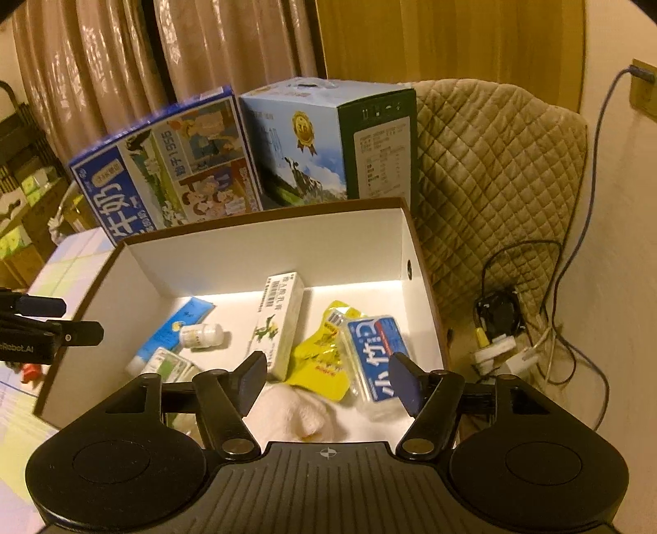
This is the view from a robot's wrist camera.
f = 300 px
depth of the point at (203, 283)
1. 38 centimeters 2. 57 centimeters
1
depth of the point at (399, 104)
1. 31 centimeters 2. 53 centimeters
1
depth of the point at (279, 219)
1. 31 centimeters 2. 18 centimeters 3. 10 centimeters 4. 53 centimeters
1
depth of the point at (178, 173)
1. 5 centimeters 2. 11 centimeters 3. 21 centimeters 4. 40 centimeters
4
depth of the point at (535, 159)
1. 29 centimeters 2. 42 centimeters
2
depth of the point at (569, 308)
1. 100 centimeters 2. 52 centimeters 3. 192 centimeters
2
